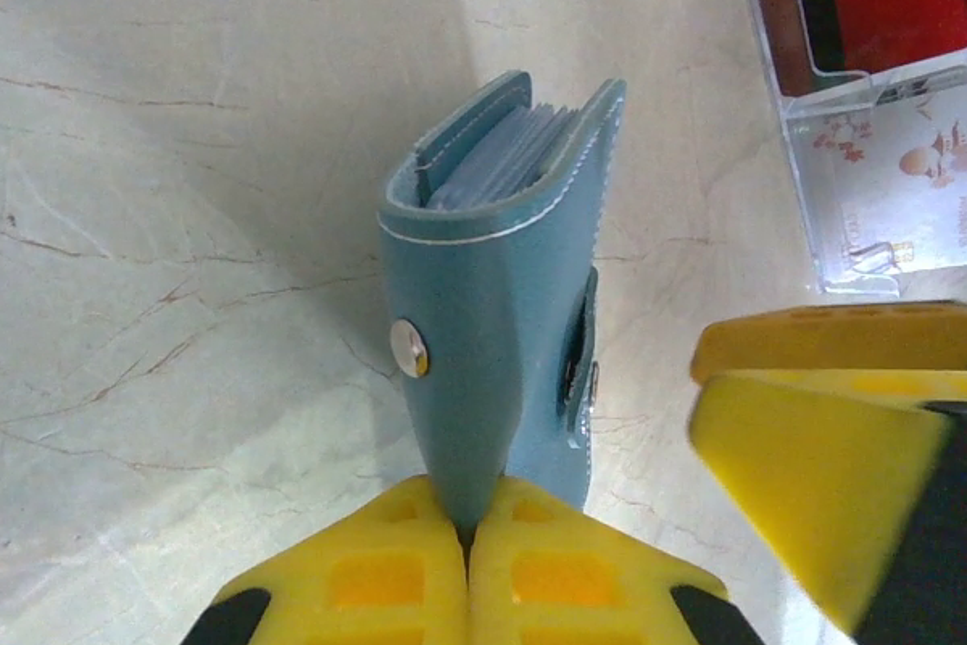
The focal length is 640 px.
If I nudge the pale printed card located at <898, 199> away from the leather located at <493, 295>, which way does it travel in the photo, left or right?
[A] left
[B] right
B
Suppose a calibration error shifted a marker from the leather located at <493, 295> to the pale printed card located at <898, 199>. In which direction is the shift, left or right?
[A] left
[B] right
B
If this scene were split into depth-ordered layers for compositing, would the layer for the pale printed card located at <898, 199> sit above the layer for the leather located at <493, 295>?
[A] yes
[B] no
B
Someone says the pale printed card located at <898, 199> is nearer to the camera than the leather located at <493, 295>. Are they right?
[A] no
[B] yes
A
